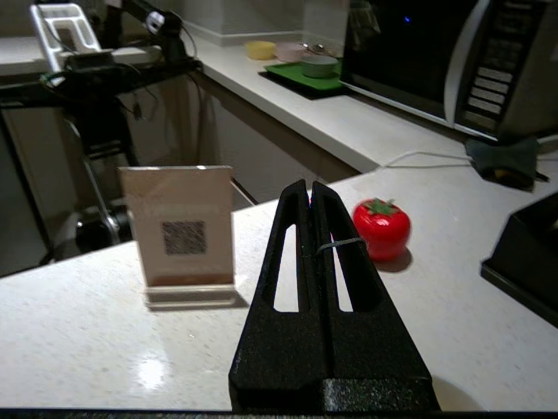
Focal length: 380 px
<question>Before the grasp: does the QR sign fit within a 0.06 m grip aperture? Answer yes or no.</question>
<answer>Yes</answer>
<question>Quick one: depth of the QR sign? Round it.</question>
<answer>0.39 m</answer>
